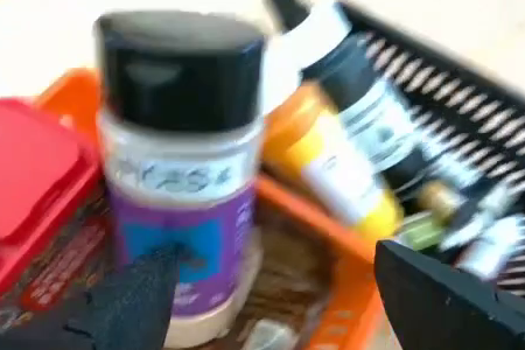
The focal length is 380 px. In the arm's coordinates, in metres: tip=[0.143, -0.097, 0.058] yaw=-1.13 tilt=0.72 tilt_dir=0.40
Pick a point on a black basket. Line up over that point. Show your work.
Black basket: pixel (516, 184)
Where the gripper would land: (264, 270)
Offset right in the picture ≈ 0.117 m
Offset up in the picture ≈ 0.040 m
Picture right, in the arm's axes = (cos(yaw), sin(yaw)) = (cos(-1.13), sin(-1.13)) = (0.427, -0.904)
Picture up, in the arm's axes = (-sin(yaw), cos(yaw)) = (0.904, 0.427)
Move = offset right × picture right + offset up × picture up = 0.117 × (0.427, -0.904) + 0.040 × (0.904, 0.427) = (0.086, -0.089) m
Goal = tip + move = (0.143, -0.097) + (0.086, -0.089) = (0.229, -0.186) m
Distance to move = √(0.086² + (-0.089)²) = 0.124 m
Already lined up (within 0.02 m)? 0.124 ≥ 0.02, so no
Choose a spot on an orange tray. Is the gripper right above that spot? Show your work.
Orange tray: pixel (330, 323)
Where the gripper would land: (264, 270)
Offset right in the picture ≈ 0.022 m
Offset up in the picture ≈ -0.019 m
Picture right, in the arm's axes = (cos(yaw), sin(yaw)) = (cos(-1.13), sin(-1.13)) = (0.427, -0.904)
Picture up, in the arm's axes = (-sin(yaw), cos(yaw)) = (0.904, 0.427)
Move = offset right × picture right + offset up × picture up = 0.022 × (0.427, -0.904) + (-0.019) × (0.904, 0.427) = (-0.008, -0.028) m
Goal = tip + move = (0.143, -0.097) + (-0.008, -0.028) = (0.135, -0.125) m
Distance to move = √((-0.008)² + (-0.028)²) = 0.029 m
Lined up (within 0.02 m)? 0.029 ≥ 0.02, so no
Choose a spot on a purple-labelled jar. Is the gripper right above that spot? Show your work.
Purple-labelled jar: pixel (180, 174)
Where the gripper would land: (264, 270)
Offset right in the picture ≈ -0.025 m
Offset up in the picture ≈ 0.013 m
Picture right, in the arm's axes = (cos(yaw), sin(yaw)) = (cos(-1.13), sin(-1.13)) = (0.427, -0.904)
Picture up, in the arm's axes = (-sin(yaw), cos(yaw)) = (0.904, 0.427)
Move = offset right × picture right + offset up × picture up = -0.025 × (0.427, -0.904) + 0.013 × (0.904, 0.427) = (0.001, 0.028) m
Goal = tip + move = (0.143, -0.097) + (0.001, 0.028) = (0.144, -0.069) m
Distance to move = √(0.001² + 0.028²) = 0.028 m
Lined up (within 0.02 m)? 0.028 ≥ 0.02, so no
